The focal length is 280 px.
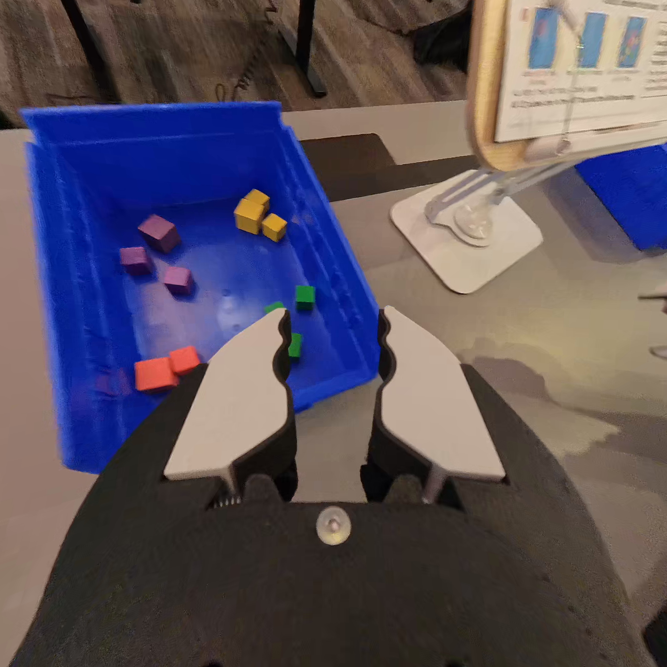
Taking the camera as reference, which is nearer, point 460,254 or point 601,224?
point 460,254

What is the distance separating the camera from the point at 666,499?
1.094 ft

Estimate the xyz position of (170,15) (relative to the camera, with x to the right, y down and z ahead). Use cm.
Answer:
(-91.9, -179.5, 158.0)

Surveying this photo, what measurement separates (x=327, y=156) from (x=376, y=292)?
23.3 centimetres

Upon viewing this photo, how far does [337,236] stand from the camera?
24.5 centimetres

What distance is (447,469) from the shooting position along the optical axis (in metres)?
0.061

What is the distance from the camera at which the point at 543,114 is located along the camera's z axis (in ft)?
0.732

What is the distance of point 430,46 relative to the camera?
1912 mm

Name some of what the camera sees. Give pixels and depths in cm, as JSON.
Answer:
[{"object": "yellow cubes", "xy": [249, 215], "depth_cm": 32.0}, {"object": "orange cubes", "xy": [153, 374], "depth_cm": 24.1}, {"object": "purple cubes", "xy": [158, 232], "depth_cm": 29.0}, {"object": "green cubes", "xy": [305, 296], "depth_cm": 30.3}, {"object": "blue box", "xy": [335, 252], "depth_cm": 25.7}, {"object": "printed sheet", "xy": [577, 65], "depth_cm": 22.0}]

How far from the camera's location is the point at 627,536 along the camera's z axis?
1.008 ft

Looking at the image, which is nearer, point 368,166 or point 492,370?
point 492,370

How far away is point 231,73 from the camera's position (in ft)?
4.980

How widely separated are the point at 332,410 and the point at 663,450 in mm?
434

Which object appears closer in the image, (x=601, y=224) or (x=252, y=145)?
(x=252, y=145)

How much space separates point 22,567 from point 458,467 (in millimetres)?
323

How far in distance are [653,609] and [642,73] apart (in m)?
0.520

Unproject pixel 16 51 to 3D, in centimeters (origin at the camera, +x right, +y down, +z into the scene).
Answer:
(-142.5, -127.0, 125.9)

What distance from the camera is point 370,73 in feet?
5.900
